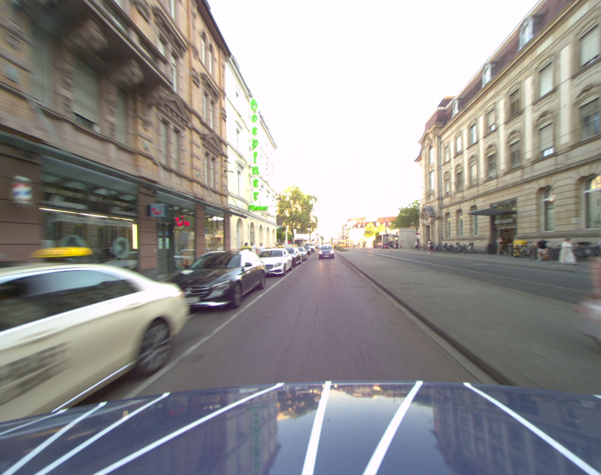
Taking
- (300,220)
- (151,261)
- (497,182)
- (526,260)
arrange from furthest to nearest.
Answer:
(300,220), (497,182), (526,260), (151,261)

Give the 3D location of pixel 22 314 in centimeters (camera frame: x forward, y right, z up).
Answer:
(244, -224, -63)

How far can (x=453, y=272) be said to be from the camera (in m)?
12.6

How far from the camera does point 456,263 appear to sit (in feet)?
57.1

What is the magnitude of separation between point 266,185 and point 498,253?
26152 mm

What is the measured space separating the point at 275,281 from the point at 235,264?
14.0ft

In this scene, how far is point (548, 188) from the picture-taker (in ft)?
62.7

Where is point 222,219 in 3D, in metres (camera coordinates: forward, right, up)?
(19.19, -5.20, 1.19)

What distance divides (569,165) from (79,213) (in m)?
26.6

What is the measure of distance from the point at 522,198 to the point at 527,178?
168cm

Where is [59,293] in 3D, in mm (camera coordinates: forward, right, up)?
(2795, -2241, -536)

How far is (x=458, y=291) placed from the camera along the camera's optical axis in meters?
7.25

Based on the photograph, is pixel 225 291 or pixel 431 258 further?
pixel 431 258

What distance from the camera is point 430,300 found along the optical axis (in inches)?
248

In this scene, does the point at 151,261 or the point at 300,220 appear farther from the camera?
the point at 300,220

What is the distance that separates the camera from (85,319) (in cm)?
306

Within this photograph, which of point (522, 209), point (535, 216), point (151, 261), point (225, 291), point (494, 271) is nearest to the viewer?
point (225, 291)

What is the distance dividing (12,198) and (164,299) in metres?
5.34

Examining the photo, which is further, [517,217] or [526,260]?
[517,217]

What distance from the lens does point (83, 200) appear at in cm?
1035

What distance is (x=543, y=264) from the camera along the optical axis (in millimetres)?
13940

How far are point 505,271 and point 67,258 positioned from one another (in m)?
17.0

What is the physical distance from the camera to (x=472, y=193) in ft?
95.7
